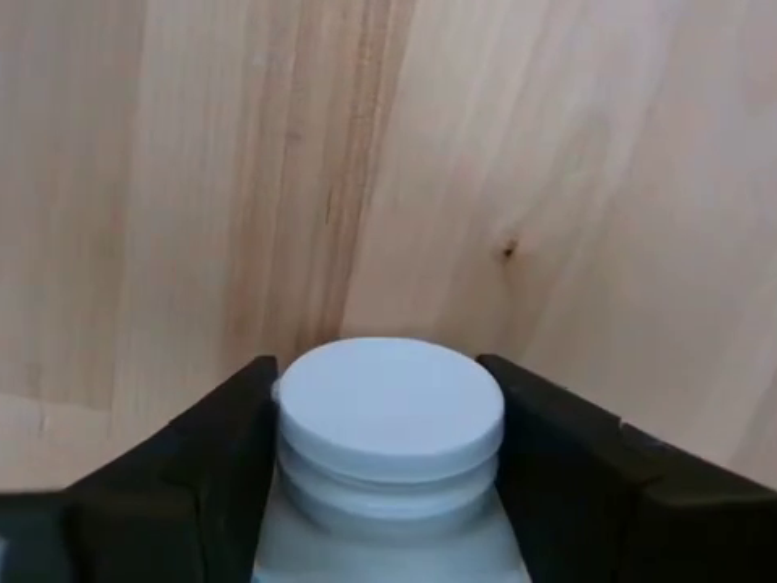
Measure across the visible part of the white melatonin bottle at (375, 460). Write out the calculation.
Actual size ≈ 3.4 cm
Edge pixels: (279, 460), (496, 460)
Size in pixels = 496 - 279 = 217 px
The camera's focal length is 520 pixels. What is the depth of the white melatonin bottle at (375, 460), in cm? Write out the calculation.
Distance from the camera = focal length × actual size / size in pixels = 520 × 3.4 / 217 = 8.1 cm
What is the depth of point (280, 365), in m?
0.111
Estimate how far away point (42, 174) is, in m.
0.100
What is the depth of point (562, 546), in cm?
7.3
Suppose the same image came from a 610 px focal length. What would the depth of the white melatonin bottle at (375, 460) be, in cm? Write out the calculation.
Distance from the camera = focal length × actual size / size in pixels = 610 × 3.4 / 217 = 9.6 cm
